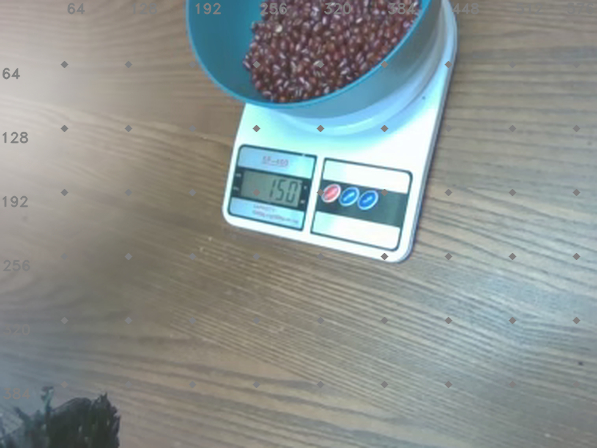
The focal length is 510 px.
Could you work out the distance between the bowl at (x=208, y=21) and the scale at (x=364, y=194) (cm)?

It's about 15.6 centimeters.

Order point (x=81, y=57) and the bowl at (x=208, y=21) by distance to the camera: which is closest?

The bowl at (x=208, y=21), I think.

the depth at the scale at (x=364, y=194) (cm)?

I'd estimate 35.7 centimeters.

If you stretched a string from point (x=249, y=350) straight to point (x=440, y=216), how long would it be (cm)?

I get 17.7 centimeters.

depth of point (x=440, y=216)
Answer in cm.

Estimated at 35.0 centimeters.

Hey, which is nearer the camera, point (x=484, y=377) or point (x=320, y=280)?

Closer: point (x=484, y=377)

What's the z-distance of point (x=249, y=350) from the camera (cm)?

I'd estimate 39.8 centimeters.

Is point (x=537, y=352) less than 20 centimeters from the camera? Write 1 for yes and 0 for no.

0

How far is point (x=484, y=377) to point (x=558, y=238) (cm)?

Looks like 10.2 centimeters.

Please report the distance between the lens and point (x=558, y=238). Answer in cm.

I'd say 31.2 centimeters.

